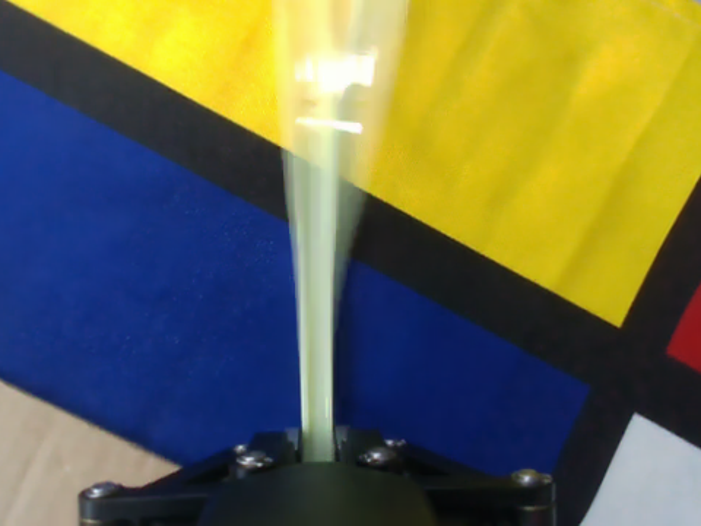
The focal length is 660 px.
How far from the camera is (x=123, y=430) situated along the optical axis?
0.257 meters

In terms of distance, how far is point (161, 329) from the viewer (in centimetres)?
25.9

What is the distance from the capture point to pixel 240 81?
0.264 meters

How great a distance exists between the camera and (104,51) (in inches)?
10.34

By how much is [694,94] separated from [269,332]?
0.195m

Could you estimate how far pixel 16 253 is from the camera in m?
0.258

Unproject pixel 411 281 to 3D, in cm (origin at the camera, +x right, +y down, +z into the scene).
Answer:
(2.4, 0.7, 26.5)

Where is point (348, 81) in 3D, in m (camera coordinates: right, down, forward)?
(-0.001, -0.068, 0.245)

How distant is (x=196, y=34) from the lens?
0.868 feet

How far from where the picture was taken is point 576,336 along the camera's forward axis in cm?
26.6

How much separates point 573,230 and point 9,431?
0.769 ft

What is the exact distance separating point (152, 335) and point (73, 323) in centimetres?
3.1

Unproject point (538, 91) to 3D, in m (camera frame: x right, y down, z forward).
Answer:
(0.075, -0.069, 0.268)

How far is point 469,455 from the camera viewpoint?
263 millimetres

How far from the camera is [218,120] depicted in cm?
26.4

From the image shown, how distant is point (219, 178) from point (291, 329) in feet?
0.219

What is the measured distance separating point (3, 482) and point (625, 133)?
279 millimetres

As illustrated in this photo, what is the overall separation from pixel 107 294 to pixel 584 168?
0.646 feet
